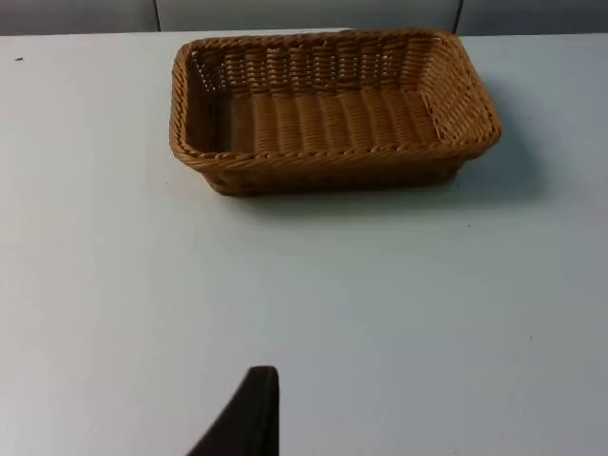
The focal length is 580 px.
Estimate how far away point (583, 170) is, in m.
0.594
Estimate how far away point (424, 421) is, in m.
0.412
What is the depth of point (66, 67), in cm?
68.6
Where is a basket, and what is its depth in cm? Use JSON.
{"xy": [332, 110], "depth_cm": 63.6}
